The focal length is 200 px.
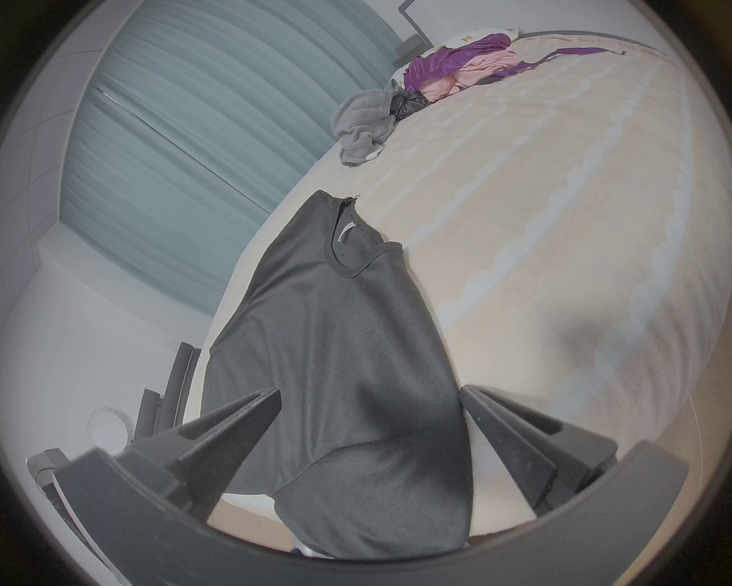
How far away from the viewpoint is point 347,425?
0.112 m

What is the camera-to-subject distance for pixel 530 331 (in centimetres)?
7.9

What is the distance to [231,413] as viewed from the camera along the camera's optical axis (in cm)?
6.0

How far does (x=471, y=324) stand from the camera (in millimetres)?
102

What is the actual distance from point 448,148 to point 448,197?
0.100 metres

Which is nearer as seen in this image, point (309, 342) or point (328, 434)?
point (328, 434)

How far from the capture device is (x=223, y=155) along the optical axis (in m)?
1.092

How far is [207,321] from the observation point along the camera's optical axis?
2.096 meters

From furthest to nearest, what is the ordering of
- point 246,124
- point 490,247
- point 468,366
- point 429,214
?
1. point 246,124
2. point 429,214
3. point 490,247
4. point 468,366

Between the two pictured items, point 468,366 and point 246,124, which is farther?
point 246,124

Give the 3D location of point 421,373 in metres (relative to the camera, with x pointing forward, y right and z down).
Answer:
(0.102, 0.031, 0.044)

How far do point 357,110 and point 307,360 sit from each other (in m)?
0.504

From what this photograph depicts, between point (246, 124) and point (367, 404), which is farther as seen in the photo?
point (246, 124)

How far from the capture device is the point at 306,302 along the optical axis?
0.233m

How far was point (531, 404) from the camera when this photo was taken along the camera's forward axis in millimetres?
64

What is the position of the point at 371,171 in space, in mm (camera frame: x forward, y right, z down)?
(316, 11, -214)

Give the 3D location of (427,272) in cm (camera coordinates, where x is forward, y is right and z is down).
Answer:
(14.2, 4.6, -1.5)

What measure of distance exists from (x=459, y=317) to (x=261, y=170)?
5.644ft

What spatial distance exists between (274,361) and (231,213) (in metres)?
1.754

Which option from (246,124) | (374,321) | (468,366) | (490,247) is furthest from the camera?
(246,124)

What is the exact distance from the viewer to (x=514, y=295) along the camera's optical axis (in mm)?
92

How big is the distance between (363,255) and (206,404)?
508mm

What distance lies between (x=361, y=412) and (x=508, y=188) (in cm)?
19.2
